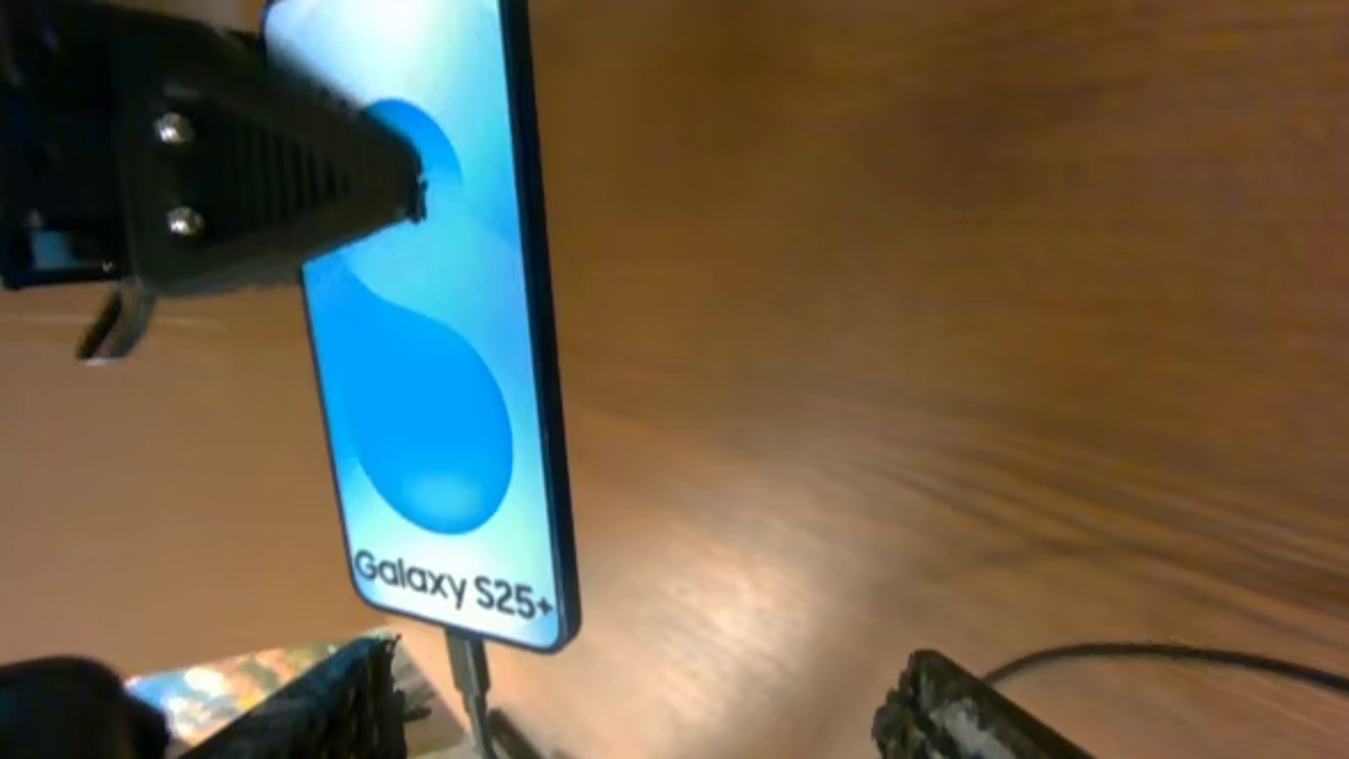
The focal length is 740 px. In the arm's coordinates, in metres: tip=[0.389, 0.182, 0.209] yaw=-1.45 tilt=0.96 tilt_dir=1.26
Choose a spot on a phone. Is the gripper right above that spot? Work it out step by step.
Phone: at (433, 323)
Going straight down, the gripper lands at: (1216, 490)
Error right in the picture ~ -0.102 m
Error up in the picture ~ 0.049 m
Picture right, in the arm's axes = (cos(yaw), sin(yaw)) = (cos(-1.45), sin(-1.45)) = (0.121, -0.993)
Picture up, in the arm's axes = (-sin(yaw), cos(yaw)) = (0.993, 0.121)
Move = error right * picture right + error up * picture up = -0.102 * (0.121, -0.993) + 0.049 * (0.993, 0.121) = (0.036, 0.107) m
Target = tip + move = (0.389, 0.182) + (0.036, 0.107) = (0.425, 0.289) m
Length of the move = sqrt(0.036**2 + 0.107**2) = 0.113 m
Lined up (within 0.02 m)? 0.113 >= 0.02, so no
